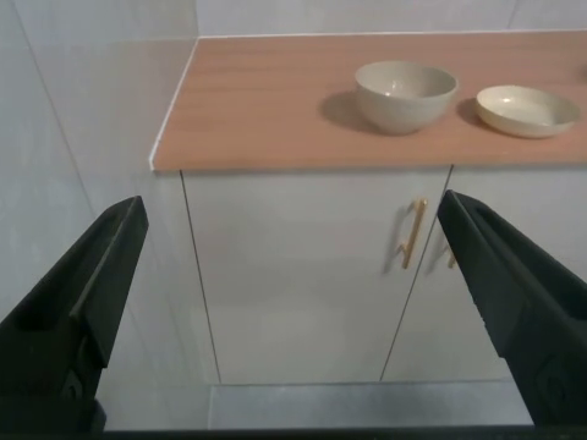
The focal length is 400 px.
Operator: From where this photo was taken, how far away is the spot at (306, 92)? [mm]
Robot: I'd say 708mm.
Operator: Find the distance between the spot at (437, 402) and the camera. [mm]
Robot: 1065mm, roughly.
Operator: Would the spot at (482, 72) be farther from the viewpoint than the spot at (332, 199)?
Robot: Yep.
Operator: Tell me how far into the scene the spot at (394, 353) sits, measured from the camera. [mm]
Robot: 914mm from the camera.
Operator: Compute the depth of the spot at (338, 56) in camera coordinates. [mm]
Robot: I'd say 868mm.
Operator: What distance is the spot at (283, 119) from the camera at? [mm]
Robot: It's about 609mm away.
